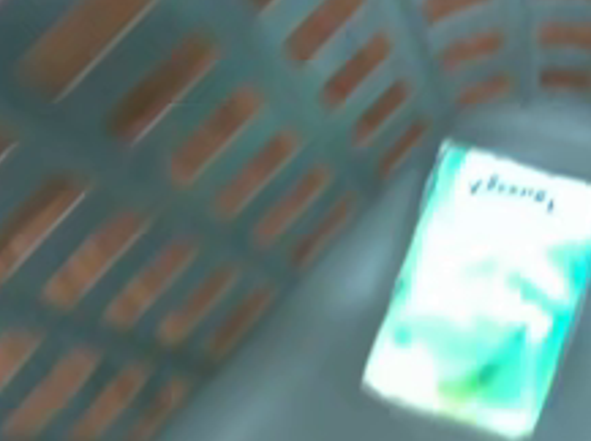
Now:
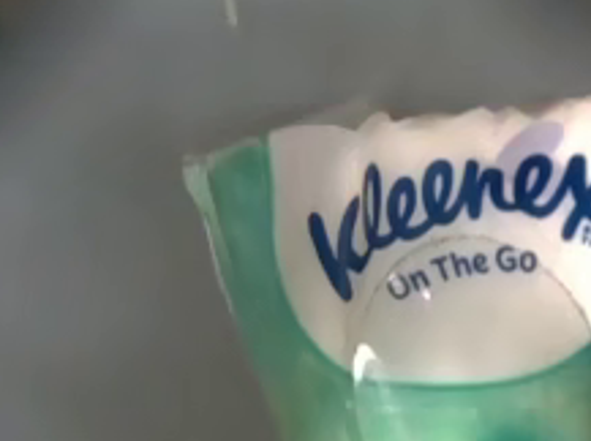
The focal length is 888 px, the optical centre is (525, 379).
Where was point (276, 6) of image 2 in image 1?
[551, 140]
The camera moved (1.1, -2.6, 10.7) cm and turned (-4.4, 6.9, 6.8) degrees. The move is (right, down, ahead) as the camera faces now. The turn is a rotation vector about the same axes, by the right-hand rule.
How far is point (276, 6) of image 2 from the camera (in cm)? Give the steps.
In image 1: (551, 140)
Lens distortion: small
Corrected for the turn = (551, 140) rotated by (4.4, -6.9, -6.8) degrees = (410, 69)
Parallax in x = 410 - 276 = 134 px
Pixels from centre = 410 - 525 = -115 px
Depth = (focal length * move right - pixels from centre * move ahead) / parallax = (888 * 1.1 - (-115) * 10.7) / 134 = (976.8 - (-1230.5)) / 134 = 2207.3 / 134 = 16.5 cm
